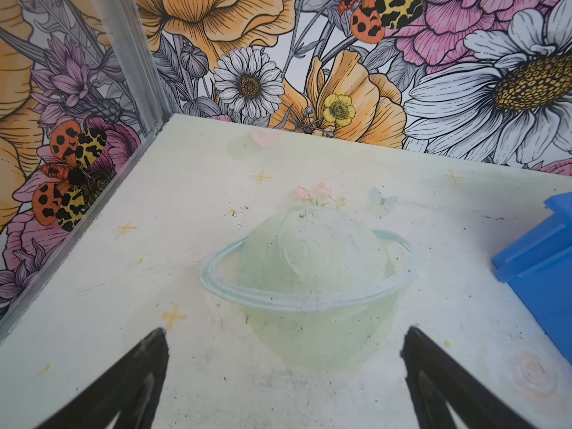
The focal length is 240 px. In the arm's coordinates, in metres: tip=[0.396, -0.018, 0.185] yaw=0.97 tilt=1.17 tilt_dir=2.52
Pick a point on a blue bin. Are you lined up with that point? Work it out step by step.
Blue bin: pixel (570, 267)
Going straight down, the gripper lands at: (275, 393)
Offset right in the picture ≈ 0.288 m
Offset up in the picture ≈ 0.089 m
Picture right, in the arm's axes = (cos(yaw), sin(yaw)) = (cos(0.97), sin(0.97)) = (0.565, 0.825)
Picture up, in the arm's axes = (-sin(yaw), cos(yaw)) = (-0.825, 0.565)
Move = offset right × picture right + offset up × picture up = 0.288 × (0.565, 0.825) + 0.089 × (-0.825, 0.565) = (0.089, 0.288) m
Target = tip + move = (0.396, -0.018) + (0.089, 0.288) = (0.485, 0.270) m
Length of the move = √(0.089² + 0.288²) = 0.301 m
Lined up (within 0.02 m)? 0.301 ≥ 0.02, so no
